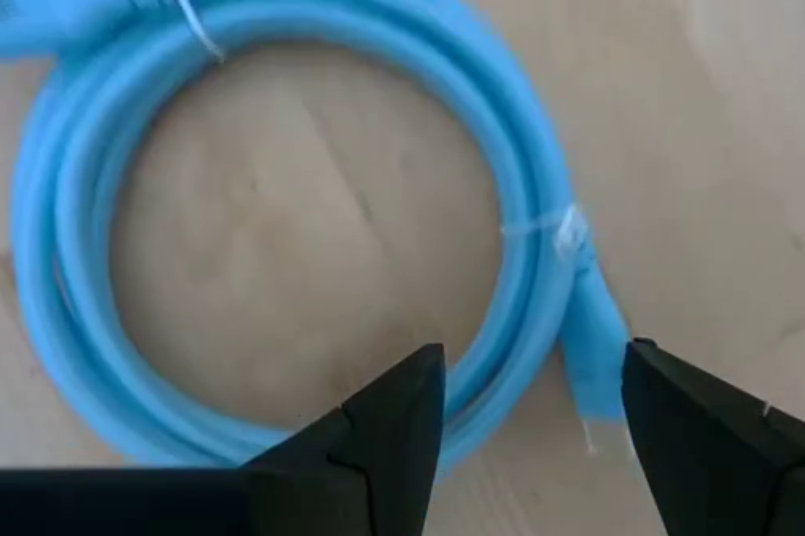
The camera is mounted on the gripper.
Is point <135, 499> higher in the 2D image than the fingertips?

No.

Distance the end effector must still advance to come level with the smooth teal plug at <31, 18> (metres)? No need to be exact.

0.02 m more.

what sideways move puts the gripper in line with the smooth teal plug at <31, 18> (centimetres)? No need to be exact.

That's 10 cm to the left.

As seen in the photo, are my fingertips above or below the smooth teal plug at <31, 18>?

In the photo, the fingertips are below the smooth teal plug at <31, 18>.

